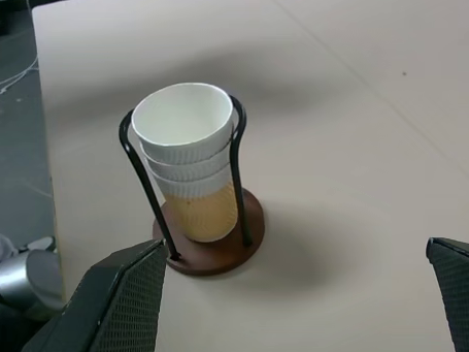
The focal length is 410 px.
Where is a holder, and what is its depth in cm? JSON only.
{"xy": [196, 258], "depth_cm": 35.5}
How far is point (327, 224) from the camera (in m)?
0.378
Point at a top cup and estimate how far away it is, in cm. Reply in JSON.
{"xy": [190, 105], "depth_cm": 29.6}
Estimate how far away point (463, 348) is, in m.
0.087
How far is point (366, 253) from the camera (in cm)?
35.5
